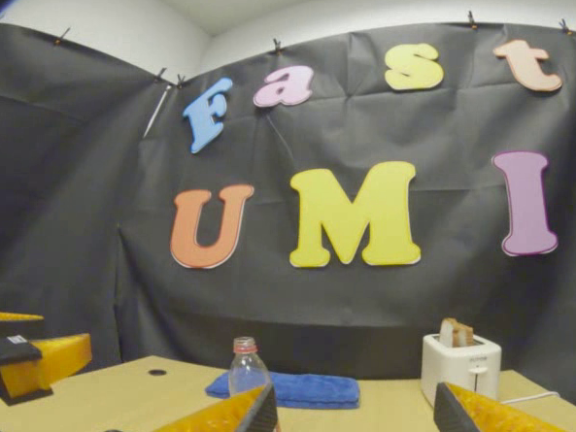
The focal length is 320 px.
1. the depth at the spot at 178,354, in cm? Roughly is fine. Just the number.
95
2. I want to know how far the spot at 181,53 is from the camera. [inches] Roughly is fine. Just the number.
79
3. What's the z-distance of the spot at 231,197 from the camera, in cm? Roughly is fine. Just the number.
104
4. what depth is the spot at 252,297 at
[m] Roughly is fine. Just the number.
0.87
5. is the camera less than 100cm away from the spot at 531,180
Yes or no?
yes
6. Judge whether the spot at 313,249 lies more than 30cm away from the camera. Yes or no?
yes
